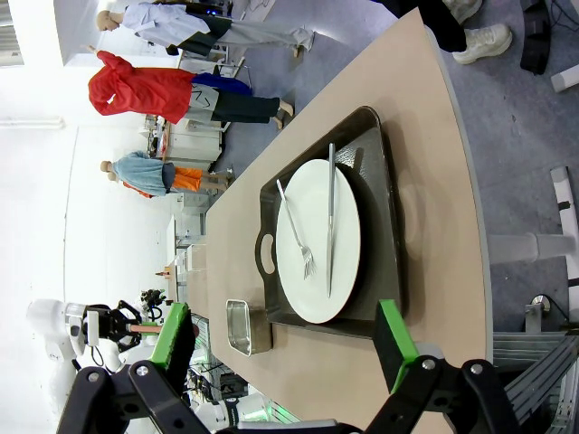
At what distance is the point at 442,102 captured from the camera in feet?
1.043

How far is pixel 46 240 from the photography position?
3.867m

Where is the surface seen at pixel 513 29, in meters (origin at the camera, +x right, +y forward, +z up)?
(0.857, 0.883, 0.746)

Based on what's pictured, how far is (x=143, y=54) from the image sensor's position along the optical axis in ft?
12.101

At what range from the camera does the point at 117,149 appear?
4630 millimetres

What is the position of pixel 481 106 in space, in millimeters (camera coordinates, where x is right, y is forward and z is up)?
(750, 1074, 459)

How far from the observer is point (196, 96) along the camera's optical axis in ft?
6.987

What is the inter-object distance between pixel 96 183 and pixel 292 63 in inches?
142.23

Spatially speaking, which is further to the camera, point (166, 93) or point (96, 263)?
point (96, 263)

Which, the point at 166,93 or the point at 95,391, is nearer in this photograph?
the point at 95,391

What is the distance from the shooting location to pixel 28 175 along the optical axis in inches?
150.80

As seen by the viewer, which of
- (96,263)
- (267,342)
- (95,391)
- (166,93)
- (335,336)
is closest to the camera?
(95,391)

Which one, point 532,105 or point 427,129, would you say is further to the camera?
point 532,105

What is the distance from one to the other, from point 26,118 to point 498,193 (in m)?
5.991

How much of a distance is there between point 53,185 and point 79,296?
67.48 inches

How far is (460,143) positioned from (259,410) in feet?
3.669

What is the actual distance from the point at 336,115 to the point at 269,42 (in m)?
1.939

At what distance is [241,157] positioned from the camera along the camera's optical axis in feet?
11.461

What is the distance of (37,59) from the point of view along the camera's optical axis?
300.0 cm

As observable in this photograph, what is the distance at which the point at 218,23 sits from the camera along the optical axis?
178.2 centimetres

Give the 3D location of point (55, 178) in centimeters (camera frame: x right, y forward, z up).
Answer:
(-358.4, 406.7, 68.3)

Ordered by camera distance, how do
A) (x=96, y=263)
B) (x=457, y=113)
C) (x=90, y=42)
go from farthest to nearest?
(x=96, y=263), (x=90, y=42), (x=457, y=113)

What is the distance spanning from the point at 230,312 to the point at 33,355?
15.257 ft
